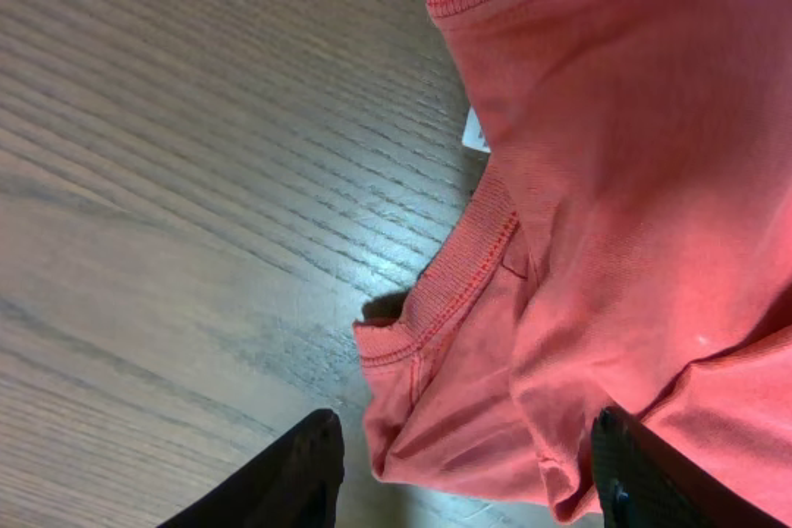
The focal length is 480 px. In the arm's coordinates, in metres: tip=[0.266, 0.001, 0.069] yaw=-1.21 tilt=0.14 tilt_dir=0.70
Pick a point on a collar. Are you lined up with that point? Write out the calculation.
Collar: pixel (451, 294)
Spot straight below the gripper: (476, 289)
Offset right in the picture: about -0.009 m
Offset up in the picture: about -0.002 m
Picture right, in the arm's axes = (cos(yaw), sin(yaw)) = (cos(-1.21), sin(-1.21)) = (0.353, -0.936)
Picture up, in the arm's axes = (-sin(yaw), cos(yaw)) = (0.936, 0.353)
Move = offset right * picture right + offset up * picture up = -0.009 * (0.353, -0.936) + (-0.002) * (0.936, 0.353) = (-0.005, 0.008) m
Goal = tip + move = (0.266, 0.001) + (-0.005, 0.008) = (0.261, 0.009) m
Distance to move = sqrt((-0.005)^2 + 0.008^2) = 0.009 m
Lined up (within 0.02 m)? 0.009 < 0.02, so yes
